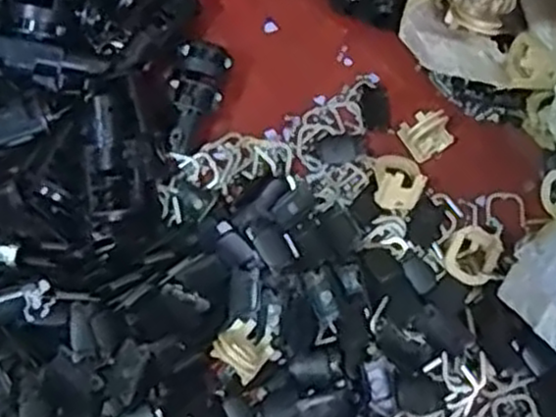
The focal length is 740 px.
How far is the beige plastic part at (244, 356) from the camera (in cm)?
31.4
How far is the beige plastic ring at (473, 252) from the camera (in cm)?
33.4
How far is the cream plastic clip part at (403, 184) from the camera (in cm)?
34.4
